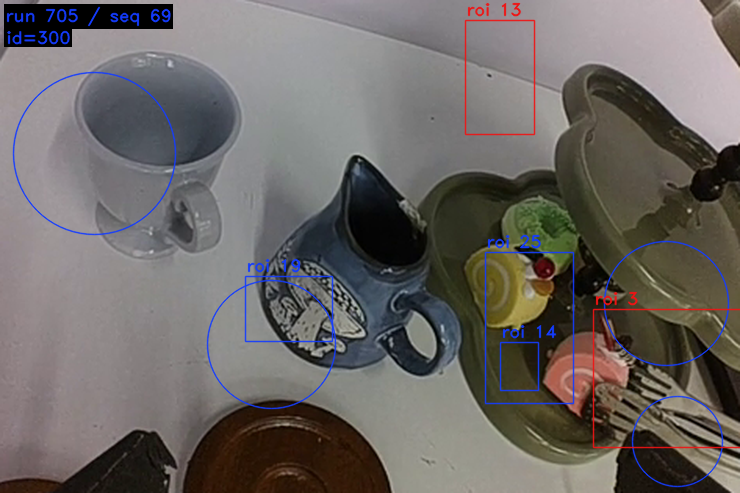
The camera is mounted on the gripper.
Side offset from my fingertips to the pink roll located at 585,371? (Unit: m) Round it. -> Right by 0.13 m.
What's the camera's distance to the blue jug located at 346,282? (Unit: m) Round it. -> Approximately 0.27 m.
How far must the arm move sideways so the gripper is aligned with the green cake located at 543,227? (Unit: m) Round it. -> Right by 0.12 m.
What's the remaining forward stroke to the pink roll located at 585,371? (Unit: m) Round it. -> Approximately 0.18 m.
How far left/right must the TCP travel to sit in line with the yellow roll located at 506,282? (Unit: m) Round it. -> Right by 0.08 m.
